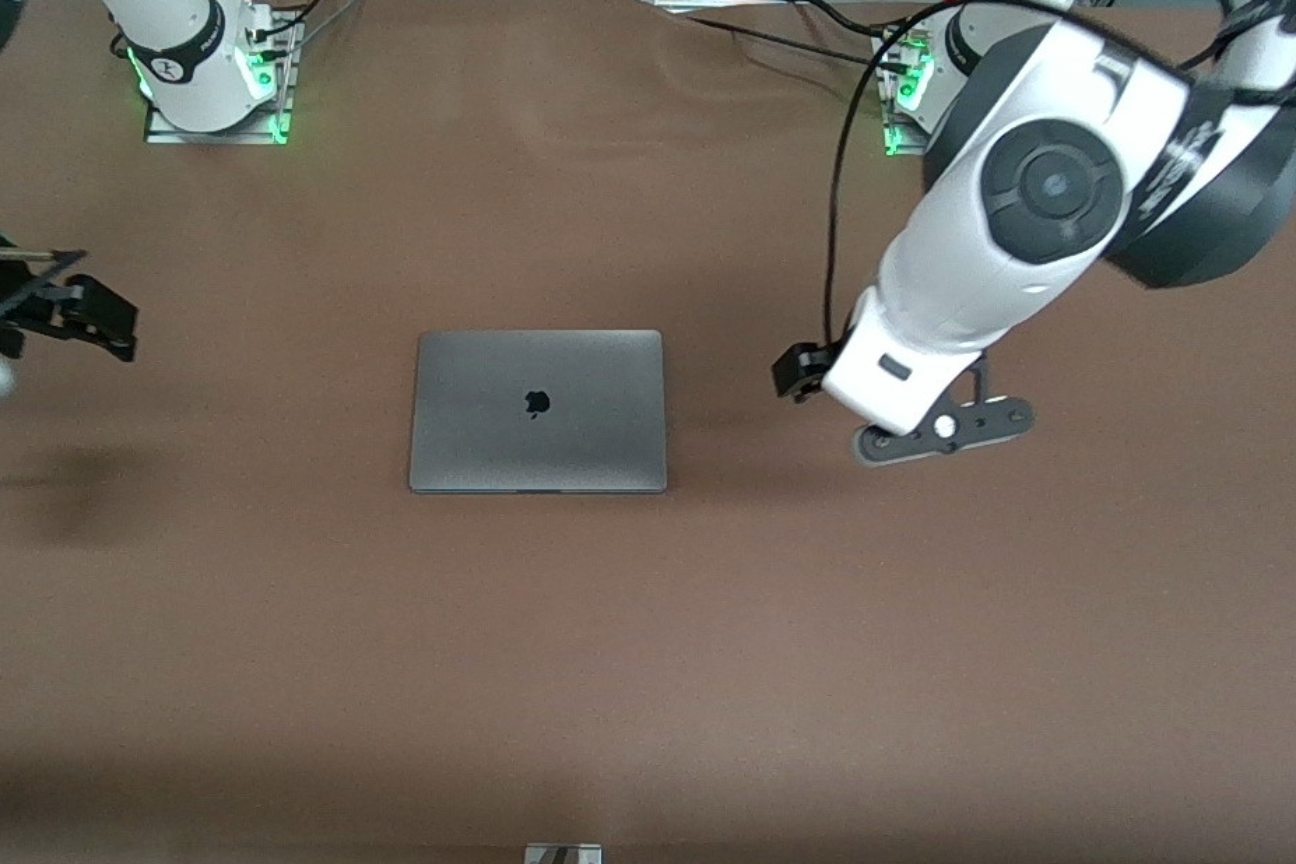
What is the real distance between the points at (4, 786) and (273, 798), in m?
0.292
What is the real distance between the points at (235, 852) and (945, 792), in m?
0.762
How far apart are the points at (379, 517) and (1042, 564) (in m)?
0.781
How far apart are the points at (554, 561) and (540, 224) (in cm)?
45.5
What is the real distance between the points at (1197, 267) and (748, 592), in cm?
63.8
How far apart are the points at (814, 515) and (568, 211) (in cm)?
50.9
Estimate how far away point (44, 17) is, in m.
1.316
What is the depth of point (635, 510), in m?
1.083
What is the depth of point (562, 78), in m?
1.268
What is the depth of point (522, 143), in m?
1.233
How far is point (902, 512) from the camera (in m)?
1.084
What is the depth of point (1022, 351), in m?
1.148
